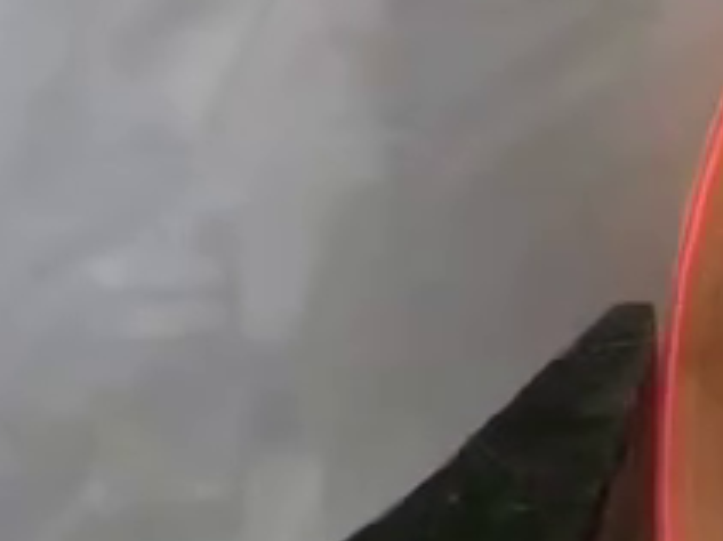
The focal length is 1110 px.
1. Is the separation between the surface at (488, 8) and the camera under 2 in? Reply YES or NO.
NO.
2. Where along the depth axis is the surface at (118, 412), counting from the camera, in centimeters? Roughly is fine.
12 cm.
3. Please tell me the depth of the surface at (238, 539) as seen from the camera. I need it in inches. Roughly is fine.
5 in.
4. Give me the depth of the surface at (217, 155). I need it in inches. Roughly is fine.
5 in.
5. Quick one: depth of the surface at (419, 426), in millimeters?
122 mm.
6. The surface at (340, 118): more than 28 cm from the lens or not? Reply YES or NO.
NO.
